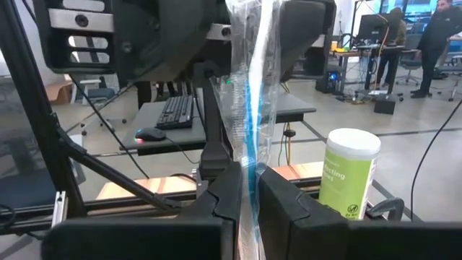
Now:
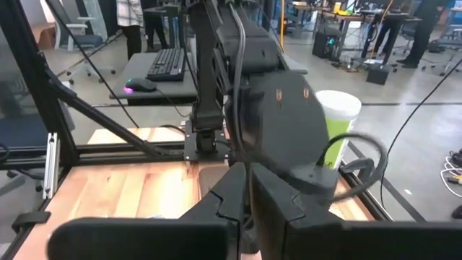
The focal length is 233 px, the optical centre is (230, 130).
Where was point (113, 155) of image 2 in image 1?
[122, 211]
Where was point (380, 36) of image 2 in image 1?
[380, 68]
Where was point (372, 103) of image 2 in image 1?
[385, 133]
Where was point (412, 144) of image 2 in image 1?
[436, 173]
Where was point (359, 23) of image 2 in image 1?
[357, 58]
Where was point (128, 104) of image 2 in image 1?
[138, 154]
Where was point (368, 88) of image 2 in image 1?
[377, 118]
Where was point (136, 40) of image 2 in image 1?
[146, 89]
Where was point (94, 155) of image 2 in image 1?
[103, 212]
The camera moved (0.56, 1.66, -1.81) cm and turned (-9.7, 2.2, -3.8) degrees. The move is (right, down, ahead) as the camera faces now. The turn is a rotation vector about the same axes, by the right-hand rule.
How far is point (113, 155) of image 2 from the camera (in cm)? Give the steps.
In image 1: (122, 211)
Lens distortion: small
Corrected for the turn = (122, 211) rotated by (9.7, -2.2, 3.8) degrees = (112, 163)
Shift in y = 163 - 155 = 8 px, too small to triangulate
Depth by eye ≈ 60.9 cm
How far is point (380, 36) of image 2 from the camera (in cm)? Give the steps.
In image 1: (380, 68)
Lens distortion: small
Corrected for the turn = (380, 68) rotated by (9.7, -2.2, 3.8) degrees = (381, 36)
Shift in x = 381 - 380 = 1 px, too small to triangulate
Depth by eye ≈ 331.3 cm
